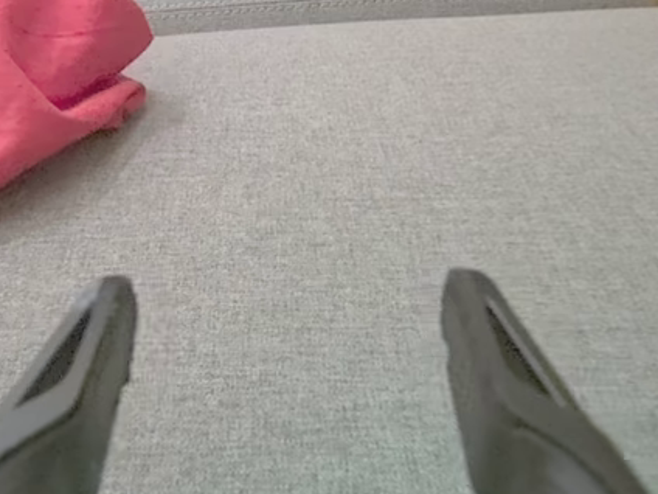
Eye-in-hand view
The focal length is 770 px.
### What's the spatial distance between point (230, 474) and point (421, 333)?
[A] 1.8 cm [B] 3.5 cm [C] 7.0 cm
[C]

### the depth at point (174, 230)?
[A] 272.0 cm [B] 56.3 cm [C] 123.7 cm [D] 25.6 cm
[D]

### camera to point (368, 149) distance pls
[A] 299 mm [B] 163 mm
[A]

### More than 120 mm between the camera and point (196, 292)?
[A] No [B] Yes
[B]

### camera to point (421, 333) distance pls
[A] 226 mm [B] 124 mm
[A]

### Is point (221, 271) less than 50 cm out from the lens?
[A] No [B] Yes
[B]

